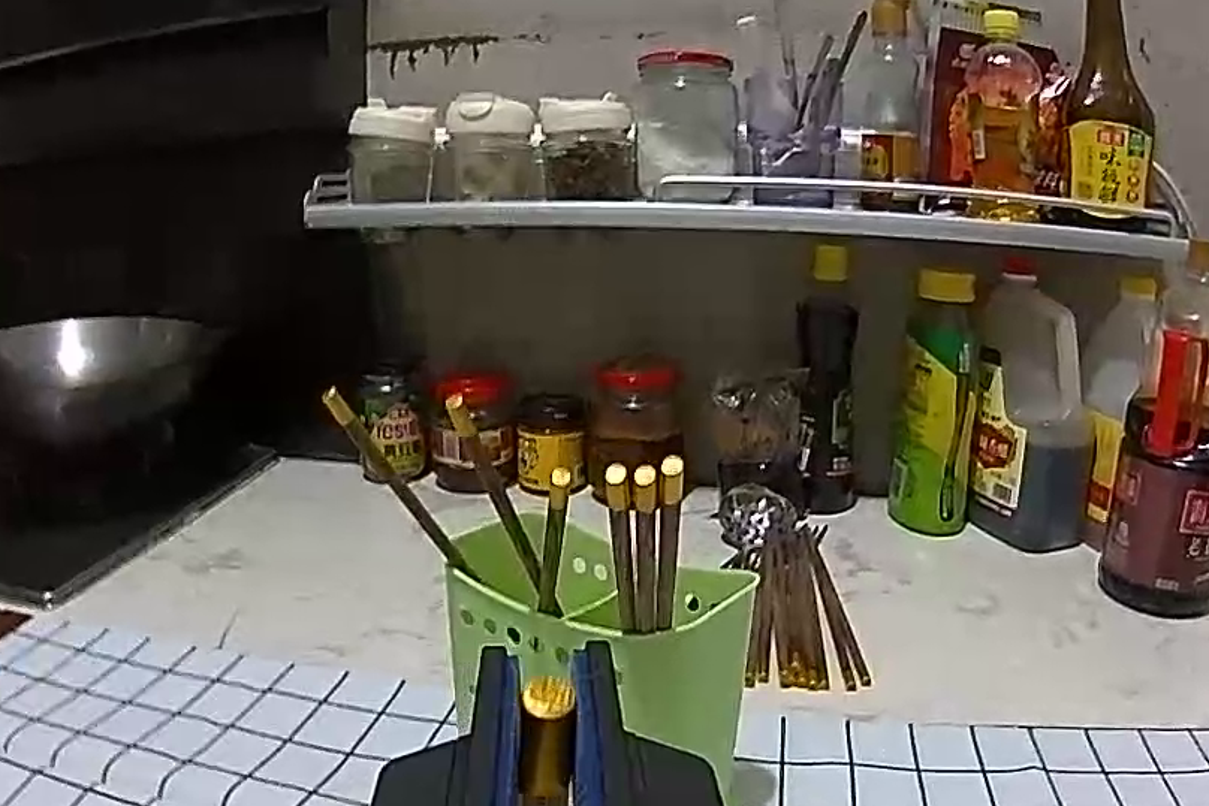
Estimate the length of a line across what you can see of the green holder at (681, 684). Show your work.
Actual size ≈ 14.4 cm
Opposite edges: (448, 605), (745, 689)
Apparent size = √((745 - 448)² + (689 - 605)²) = 309 px
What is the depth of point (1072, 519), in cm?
74.8
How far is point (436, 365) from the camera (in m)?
0.965
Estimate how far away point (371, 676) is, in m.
0.579
